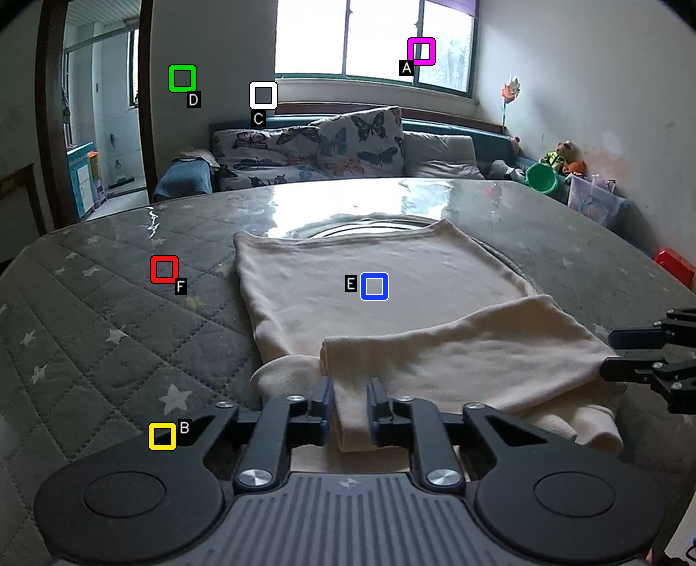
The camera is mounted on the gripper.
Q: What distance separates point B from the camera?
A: It's about 7.2 centimeters away.
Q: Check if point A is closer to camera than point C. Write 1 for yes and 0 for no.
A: 0
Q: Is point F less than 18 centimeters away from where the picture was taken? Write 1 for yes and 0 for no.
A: 0
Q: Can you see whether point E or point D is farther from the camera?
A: It's point D.
